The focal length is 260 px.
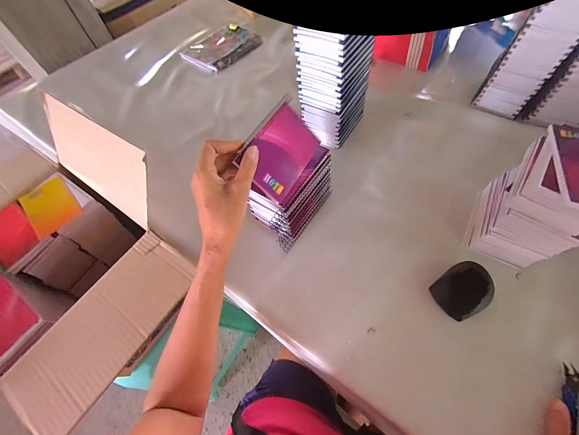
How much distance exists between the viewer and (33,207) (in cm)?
46.7

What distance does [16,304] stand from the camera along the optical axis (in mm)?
382

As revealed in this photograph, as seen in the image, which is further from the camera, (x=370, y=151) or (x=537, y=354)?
(x=370, y=151)

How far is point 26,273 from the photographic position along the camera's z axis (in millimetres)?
434

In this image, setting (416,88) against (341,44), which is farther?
(416,88)

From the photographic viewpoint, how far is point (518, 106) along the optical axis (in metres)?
0.546

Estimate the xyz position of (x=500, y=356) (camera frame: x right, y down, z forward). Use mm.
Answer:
(285, 186, 344)

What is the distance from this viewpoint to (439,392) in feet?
1.096

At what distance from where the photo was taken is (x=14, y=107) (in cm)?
65.7

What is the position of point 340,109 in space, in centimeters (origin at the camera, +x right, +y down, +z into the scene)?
(9.5, -20.2, 48.2)

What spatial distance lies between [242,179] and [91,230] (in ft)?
1.272

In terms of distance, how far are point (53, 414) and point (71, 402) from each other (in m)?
0.020

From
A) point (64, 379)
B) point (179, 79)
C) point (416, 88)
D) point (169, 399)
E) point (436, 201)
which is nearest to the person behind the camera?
point (169, 399)

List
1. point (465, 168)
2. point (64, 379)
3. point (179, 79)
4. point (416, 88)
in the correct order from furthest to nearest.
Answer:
1. point (179, 79)
2. point (416, 88)
3. point (465, 168)
4. point (64, 379)

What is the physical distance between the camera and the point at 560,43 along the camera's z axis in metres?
0.453

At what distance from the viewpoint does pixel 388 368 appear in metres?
0.355

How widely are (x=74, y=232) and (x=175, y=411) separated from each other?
1.234 ft

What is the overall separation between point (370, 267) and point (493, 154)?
1.260 feet

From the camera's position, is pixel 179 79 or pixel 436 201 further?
pixel 179 79

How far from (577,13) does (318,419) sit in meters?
0.796

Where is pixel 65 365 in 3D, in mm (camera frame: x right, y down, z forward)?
(-299, 197, 340)

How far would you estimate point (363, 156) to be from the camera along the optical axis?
543mm

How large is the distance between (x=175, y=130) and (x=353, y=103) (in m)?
0.404
